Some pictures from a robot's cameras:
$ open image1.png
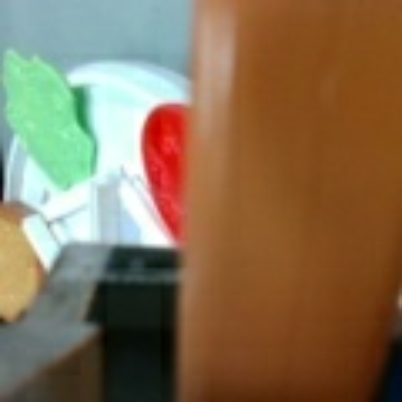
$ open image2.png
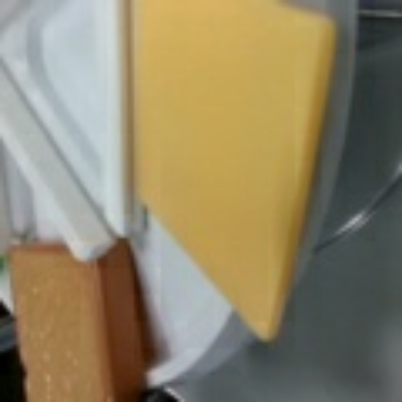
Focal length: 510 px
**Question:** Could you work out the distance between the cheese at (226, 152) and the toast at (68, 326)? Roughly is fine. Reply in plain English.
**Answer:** The actual distance between the cheese at (226, 152) and the toast at (68, 326) is close to 107 mm.

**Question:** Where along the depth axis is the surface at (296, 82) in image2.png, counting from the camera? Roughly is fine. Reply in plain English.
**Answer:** The surface at (296, 82) in image2.png is at a depth of 81 mm.

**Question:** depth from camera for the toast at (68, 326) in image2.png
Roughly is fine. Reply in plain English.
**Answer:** Seen from the camera, the toast at (68, 326) in image2.png lies at a depth of 179 mm.

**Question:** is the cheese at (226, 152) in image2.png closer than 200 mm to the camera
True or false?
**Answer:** True

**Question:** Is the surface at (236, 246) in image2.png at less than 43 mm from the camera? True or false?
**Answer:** False

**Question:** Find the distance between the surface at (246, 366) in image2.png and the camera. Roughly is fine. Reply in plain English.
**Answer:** The camera sees the surface at (246, 366) in image2.png at a depth of 286 mm.

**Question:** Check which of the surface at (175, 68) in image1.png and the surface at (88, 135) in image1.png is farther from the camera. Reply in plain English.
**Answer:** Of the pair the surface at (175, 68) in image1.png and the surface at (88, 135) in image1.png, the one farther out is the surface at (175, 68) in image1.png.

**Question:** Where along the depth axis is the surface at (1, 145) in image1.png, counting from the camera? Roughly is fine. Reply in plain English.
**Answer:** The camera sees the surface at (1, 145) in image1.png at a depth of 374 mm.

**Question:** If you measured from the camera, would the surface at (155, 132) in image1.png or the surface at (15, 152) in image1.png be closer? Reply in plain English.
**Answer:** Of the surface at (155, 132) in image1.png and the surface at (15, 152) in image1.png, the one in front from the camera's view is the surface at (155, 132) in image1.png.

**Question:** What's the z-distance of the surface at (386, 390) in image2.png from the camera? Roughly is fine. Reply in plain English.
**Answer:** The range from the camera to the surface at (386, 390) in image2.png is 216 mm.

